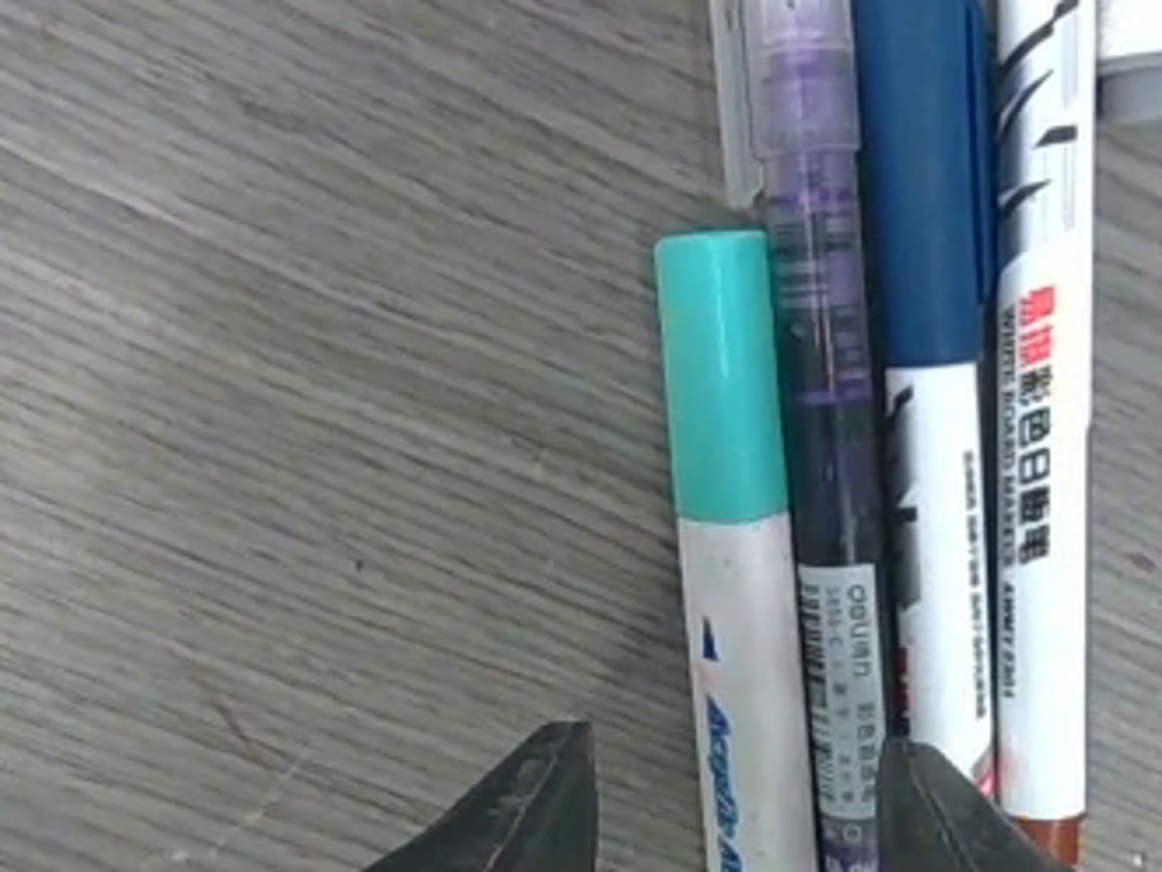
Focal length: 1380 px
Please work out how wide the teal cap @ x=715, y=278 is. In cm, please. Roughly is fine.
1 cm.

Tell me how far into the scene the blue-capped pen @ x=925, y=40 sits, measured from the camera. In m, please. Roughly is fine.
0.14 m.

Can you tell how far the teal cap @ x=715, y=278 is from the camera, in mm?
141 mm.

